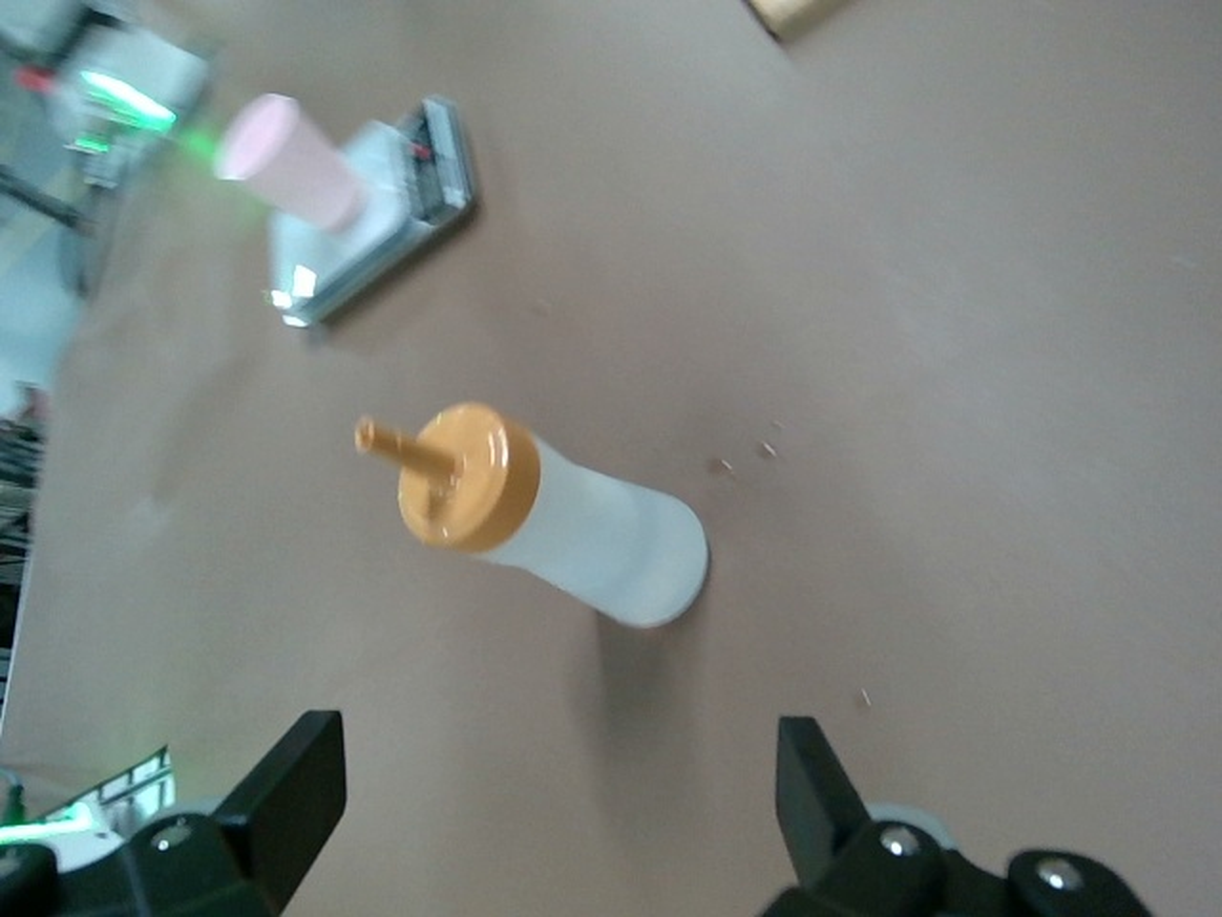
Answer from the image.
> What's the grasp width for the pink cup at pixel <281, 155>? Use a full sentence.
A gripper closing on the pink cup at pixel <281, 155> needs an opening of about 0.069 metres.
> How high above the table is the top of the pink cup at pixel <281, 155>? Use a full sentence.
Measured up from the table, the highest point of the pink cup at pixel <281, 155> is at 0.124 metres.
